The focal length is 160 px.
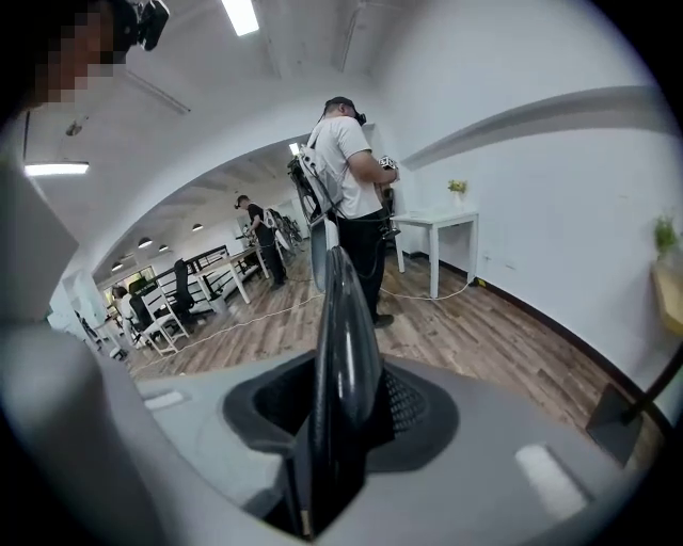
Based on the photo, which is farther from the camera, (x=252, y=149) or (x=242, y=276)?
(x=242, y=276)

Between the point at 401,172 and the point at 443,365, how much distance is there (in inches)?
93.89

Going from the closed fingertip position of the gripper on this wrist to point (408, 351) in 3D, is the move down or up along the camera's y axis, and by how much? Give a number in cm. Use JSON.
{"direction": "down", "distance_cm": 49.7}

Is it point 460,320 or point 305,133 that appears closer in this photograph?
point 460,320

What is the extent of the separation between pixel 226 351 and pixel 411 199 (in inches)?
119.71

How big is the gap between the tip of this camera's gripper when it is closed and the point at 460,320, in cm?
143.3

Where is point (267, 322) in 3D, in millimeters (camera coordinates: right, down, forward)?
(-909, 589, 1792)

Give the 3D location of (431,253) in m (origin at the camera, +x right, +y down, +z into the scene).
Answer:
(0.779, -0.180, 1.307)

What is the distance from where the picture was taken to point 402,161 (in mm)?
1886

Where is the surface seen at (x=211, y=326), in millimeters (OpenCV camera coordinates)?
(-1933, 785, 1929)

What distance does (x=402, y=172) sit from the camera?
202.2cm

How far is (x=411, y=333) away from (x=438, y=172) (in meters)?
1.751

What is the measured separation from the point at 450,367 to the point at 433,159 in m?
2.051

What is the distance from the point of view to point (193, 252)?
5816 millimetres

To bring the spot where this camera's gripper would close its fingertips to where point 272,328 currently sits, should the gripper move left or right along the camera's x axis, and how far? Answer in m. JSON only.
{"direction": "left", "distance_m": 0.771}

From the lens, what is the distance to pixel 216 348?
1.483 m

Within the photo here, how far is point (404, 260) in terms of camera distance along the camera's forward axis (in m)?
2.510

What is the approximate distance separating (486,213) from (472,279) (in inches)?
27.71

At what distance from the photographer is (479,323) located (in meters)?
1.013

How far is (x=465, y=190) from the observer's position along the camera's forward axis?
1245mm

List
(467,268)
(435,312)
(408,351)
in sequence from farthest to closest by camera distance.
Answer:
(467,268) > (435,312) > (408,351)

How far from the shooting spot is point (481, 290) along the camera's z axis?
133.3 centimetres

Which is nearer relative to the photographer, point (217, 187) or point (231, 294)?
point (231, 294)

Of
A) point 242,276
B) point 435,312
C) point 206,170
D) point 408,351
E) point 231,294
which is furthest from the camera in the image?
point 242,276

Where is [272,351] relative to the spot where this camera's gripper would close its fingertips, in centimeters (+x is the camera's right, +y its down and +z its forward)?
(-63.8, 66.1, 122.2)

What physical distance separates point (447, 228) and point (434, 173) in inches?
26.62

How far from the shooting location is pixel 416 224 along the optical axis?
141.0cm
